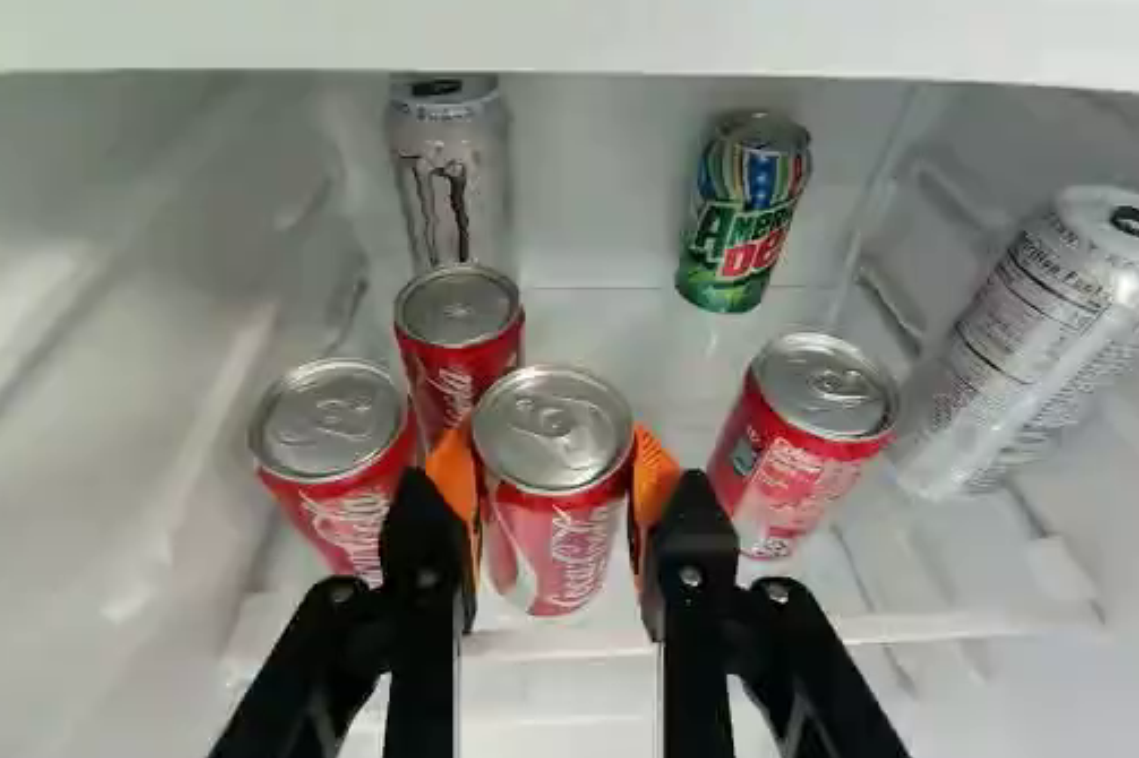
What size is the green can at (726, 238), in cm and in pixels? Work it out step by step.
Real size ≈ 12.5 cm
Edge pixels: (700, 306), (774, 114)
Size in the image = √((774 − 700)² + (306 − 114)²) = 206 px
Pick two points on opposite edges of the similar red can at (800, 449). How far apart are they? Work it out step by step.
Real size ≈ 5.4 cm
Edge pixels: (737, 401), (850, 488)
Size in the image = √((850 − 737)² + (488 − 401)²) = 143 px
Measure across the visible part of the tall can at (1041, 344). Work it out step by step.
Real size ≈ 6.2 cm
Edge pixels: (984, 287), (1094, 398)
Size in the image = √((1094 − 984)² + (398 − 287)²) = 156 px
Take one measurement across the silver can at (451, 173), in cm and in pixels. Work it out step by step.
Real size ≈ 5.7 cm
Edge pixels: (398, 175), (509, 171)
Size in the image = √((509 − 398)² + (175 − 171)²) = 111 px
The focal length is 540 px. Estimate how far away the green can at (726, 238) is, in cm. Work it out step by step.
Distance from the camera = focal length × real size ÷ size in the image = 540 × 12.5 ÷ 206 = 32.8 cm
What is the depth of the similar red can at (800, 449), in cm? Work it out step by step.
Distance from the camera = focal length × real size ÷ size in the image = 540 × 5.4 ÷ 143 = 20.4 cm
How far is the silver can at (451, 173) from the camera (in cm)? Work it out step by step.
Distance from the camera = focal length × real size ÷ size in the image = 540 × 5.7 ÷ 111 = 27.7 cm
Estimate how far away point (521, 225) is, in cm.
38.2
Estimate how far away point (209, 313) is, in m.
0.22
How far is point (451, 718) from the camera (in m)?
0.10
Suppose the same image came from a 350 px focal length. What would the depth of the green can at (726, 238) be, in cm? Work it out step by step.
Distance from the camera = focal length × real size ÷ size in the image = 350 × 12.5 ÷ 206 = 21.2 cm
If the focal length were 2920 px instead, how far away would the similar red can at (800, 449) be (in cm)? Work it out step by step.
Distance from the camera = focal length × real size ÷ size in the image = 2920 × 5.4 ÷ 143 = 110.3 cm
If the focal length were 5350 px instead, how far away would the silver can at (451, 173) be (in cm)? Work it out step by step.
Distance from the camera = focal length × real size ÷ size in the image = 5350 × 5.7 ÷ 111 = 274.7 cm
